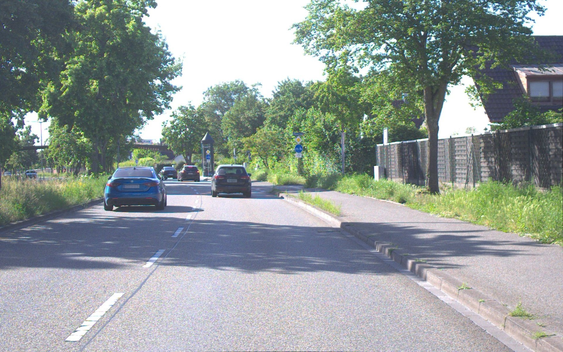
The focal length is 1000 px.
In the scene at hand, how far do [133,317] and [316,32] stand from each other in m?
23.7

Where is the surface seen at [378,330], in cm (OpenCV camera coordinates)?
(92, 146, 936)

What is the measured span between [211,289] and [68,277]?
2.30 m

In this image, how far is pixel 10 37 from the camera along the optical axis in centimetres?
2326

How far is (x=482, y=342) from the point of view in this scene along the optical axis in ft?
28.2

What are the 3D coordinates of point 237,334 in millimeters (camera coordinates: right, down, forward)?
(-378, 1447, 9014)

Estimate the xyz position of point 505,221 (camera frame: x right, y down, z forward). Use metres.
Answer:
(4.40, 0.94, 19.54)

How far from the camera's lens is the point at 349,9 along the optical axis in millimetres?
31568

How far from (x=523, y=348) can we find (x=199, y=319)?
322 cm

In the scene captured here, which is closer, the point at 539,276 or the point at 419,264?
the point at 539,276

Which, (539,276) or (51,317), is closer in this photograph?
(51,317)

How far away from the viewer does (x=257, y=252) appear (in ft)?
57.0

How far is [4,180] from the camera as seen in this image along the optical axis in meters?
32.3

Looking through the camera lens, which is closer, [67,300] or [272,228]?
[67,300]

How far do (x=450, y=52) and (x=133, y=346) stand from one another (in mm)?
21914

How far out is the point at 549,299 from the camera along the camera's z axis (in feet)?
33.2

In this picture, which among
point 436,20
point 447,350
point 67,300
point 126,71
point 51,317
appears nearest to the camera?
point 447,350

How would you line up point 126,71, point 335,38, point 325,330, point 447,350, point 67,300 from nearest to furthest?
point 447,350
point 325,330
point 67,300
point 335,38
point 126,71

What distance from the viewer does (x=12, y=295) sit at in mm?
11645

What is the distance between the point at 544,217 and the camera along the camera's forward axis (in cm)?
1757

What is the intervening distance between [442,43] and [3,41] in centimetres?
1294

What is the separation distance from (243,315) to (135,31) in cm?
5098

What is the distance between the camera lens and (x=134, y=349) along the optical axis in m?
8.22
